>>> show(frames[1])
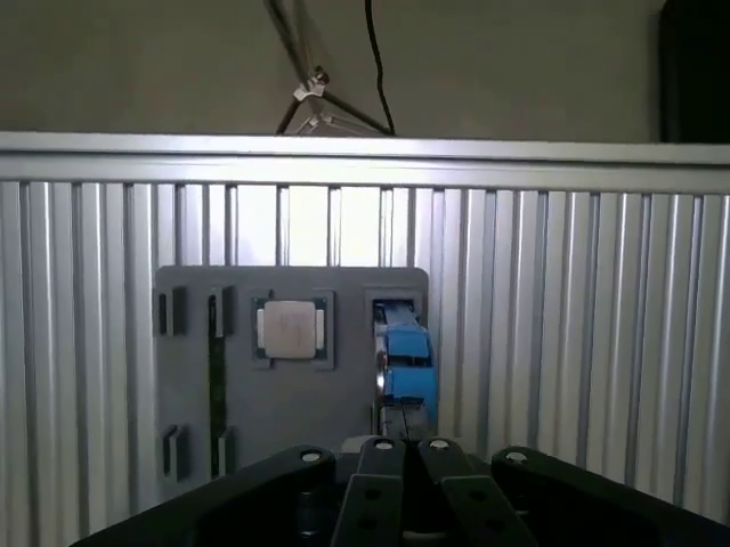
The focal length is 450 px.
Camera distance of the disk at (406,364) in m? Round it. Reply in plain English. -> The distance between the lens and the disk at (406,364) is 0.20 m.
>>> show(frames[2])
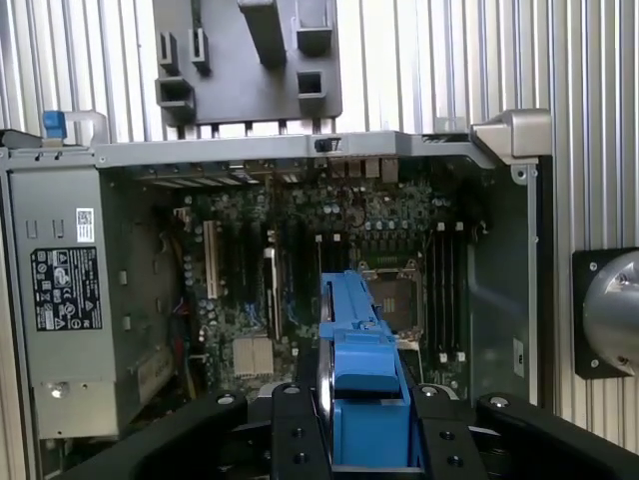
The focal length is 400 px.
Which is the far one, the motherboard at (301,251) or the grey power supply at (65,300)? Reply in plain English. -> Between the motherboard at (301,251) and the grey power supply at (65,300), the greater distance from the camera belongs to the motherboard.
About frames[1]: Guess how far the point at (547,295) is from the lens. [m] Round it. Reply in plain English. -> The estimated depth of the point at (547,295) from the camera is 0.35 m.
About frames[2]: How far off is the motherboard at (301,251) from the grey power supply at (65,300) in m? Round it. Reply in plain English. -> Between the grey power supply at (65,300) and the motherboard at (301,251), the distance is 0.23 m.
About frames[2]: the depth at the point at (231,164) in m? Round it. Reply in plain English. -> Looking through the camera, the point at (231,164) is about 0.32 m away.
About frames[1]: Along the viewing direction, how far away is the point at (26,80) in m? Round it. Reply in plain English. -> The point at (26,80) lies at roughly 1.11 m from the camera.
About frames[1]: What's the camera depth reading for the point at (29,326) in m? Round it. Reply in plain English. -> The depth of the point at (29,326) is 0.35 m.
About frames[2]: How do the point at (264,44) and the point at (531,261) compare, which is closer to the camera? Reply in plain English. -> Comparing the point at (264,44) with the point at (531,261), the nearer to the camera is the point at (531,261).
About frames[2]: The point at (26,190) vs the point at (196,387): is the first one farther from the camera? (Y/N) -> N
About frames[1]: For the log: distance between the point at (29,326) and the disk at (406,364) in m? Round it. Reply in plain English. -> The straight-line distance between the point at (29,326) and the disk at (406,364) is 0.32 m.
